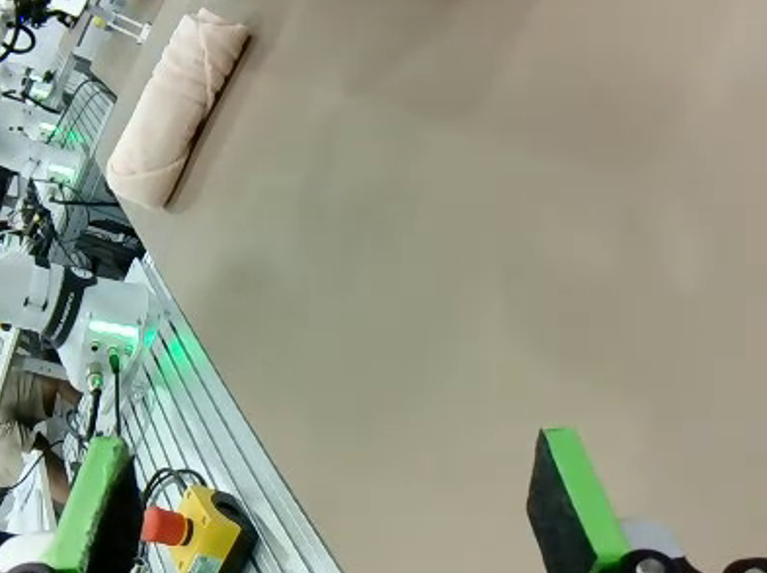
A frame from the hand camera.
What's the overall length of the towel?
Estimated 0.213 m.

